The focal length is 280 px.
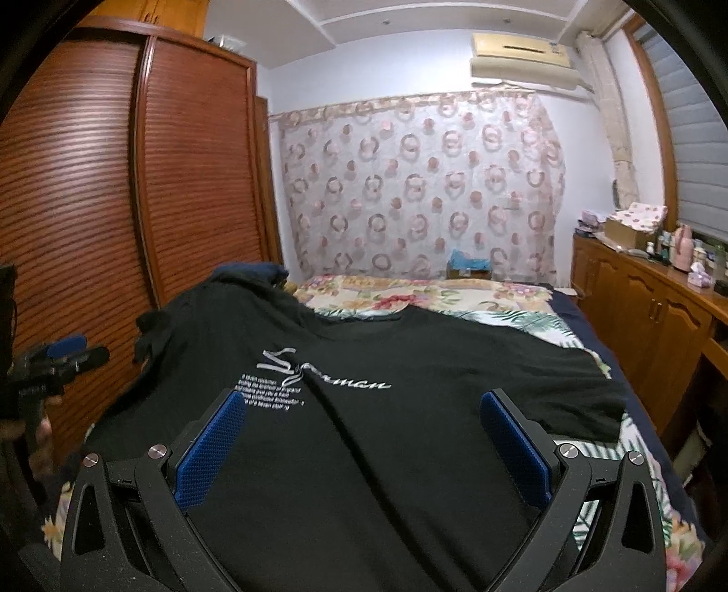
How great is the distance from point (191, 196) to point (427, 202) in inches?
63.63

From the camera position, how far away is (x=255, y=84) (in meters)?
1.117

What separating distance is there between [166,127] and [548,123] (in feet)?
7.688

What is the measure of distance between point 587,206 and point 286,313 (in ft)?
7.482

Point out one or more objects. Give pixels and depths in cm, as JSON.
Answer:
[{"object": "bed", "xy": [410, 292], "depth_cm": 140.0}, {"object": "shirt", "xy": [387, 437], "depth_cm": 23.7}]

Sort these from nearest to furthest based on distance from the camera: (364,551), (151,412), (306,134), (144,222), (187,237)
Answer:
1. (364,551)
2. (151,412)
3. (144,222)
4. (187,237)
5. (306,134)

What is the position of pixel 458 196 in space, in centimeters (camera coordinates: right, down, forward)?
(71.2, -85.3, 189.6)

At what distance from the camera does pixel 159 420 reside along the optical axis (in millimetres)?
266

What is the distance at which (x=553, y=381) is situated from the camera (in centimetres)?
26.0

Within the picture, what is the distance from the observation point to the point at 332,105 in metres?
1.856

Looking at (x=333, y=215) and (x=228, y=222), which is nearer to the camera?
(x=228, y=222)

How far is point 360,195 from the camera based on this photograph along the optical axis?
2.105 meters

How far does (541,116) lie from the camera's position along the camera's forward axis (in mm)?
1411

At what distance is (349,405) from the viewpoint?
285 mm

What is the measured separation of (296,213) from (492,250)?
1.621 metres

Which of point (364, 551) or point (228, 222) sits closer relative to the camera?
point (364, 551)

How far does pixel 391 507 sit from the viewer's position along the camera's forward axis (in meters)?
0.167

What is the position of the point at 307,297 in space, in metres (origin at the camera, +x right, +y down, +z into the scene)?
(-0.267, -0.071, 1.390)
